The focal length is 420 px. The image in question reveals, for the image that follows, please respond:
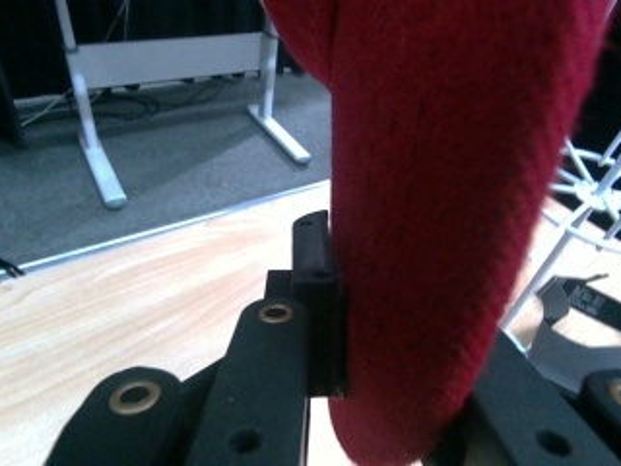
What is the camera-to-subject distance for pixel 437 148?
1.99 inches

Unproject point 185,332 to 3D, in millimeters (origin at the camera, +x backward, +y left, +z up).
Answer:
(-378, 113, -91)

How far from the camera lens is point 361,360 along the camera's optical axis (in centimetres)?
7.9

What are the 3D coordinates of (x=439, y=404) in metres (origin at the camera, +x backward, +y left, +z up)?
(-0.064, -0.020, -0.026)

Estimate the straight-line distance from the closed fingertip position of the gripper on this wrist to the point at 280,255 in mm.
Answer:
359

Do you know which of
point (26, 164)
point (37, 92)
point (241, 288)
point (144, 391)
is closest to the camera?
point (144, 391)

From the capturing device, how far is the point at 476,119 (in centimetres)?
4.6

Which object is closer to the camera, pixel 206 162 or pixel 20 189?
pixel 20 189

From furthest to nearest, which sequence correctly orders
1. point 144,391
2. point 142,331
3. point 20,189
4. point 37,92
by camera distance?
point 37,92
point 20,189
point 142,331
point 144,391

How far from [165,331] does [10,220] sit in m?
1.222

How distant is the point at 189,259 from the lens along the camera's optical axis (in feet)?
1.466

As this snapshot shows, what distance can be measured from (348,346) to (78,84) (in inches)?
64.27

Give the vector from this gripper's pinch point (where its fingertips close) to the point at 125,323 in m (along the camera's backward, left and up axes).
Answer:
(-0.264, 0.175, -0.074)

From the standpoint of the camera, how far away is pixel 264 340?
0.067m

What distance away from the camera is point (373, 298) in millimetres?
71

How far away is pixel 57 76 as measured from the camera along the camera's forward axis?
170.6 cm

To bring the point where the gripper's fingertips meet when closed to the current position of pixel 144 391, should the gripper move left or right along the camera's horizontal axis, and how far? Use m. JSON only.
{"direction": "left", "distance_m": 0.031}

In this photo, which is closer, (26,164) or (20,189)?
(20,189)

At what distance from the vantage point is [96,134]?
155.9 centimetres

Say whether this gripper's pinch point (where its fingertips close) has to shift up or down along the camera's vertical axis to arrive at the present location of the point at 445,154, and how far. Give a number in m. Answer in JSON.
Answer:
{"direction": "up", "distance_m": 0.017}

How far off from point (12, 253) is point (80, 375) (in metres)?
1.092

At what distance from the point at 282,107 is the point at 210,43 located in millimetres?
562

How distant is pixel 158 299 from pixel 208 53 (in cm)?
147.3

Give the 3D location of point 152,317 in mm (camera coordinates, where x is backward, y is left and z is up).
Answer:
(-386, 147, -78)

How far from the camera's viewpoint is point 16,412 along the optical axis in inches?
12.05

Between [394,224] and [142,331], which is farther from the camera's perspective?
[142,331]

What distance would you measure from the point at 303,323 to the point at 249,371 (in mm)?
14
